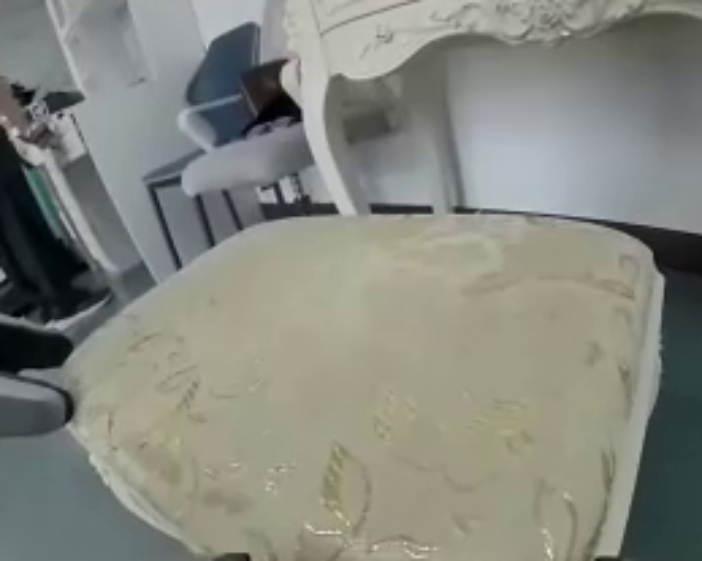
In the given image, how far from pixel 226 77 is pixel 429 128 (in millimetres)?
813

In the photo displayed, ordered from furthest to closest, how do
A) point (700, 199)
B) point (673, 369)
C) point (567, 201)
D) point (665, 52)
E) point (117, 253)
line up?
point (117, 253) > point (567, 201) > point (700, 199) > point (665, 52) > point (673, 369)

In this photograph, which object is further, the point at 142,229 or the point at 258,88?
the point at 142,229

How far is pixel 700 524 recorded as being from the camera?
35.5 centimetres

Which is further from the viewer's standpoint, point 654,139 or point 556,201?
point 556,201

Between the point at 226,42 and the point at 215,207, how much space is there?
63.8 centimetres

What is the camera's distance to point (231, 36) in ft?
4.727

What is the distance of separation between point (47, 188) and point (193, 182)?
5.592 ft

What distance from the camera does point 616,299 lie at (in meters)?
0.123

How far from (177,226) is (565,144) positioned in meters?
1.379

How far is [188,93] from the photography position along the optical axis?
1602mm

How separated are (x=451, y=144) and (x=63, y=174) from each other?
172.7 cm

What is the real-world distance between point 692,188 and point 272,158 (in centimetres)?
91.2

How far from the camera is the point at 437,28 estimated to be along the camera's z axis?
55.4 centimetres

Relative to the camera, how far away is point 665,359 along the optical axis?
60.9 cm

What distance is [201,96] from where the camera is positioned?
1534mm

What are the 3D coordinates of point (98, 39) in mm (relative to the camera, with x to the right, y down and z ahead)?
(-1267, -1233, 1858)

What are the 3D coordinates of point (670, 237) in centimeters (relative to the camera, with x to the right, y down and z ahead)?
(73.4, -13.2, 79.4)

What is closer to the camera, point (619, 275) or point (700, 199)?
point (619, 275)

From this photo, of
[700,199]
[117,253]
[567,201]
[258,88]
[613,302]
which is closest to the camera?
[613,302]

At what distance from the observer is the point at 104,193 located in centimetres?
188.9

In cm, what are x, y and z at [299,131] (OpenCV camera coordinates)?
(-11.8, -33.5, 92.7)

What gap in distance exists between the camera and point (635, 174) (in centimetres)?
80.6
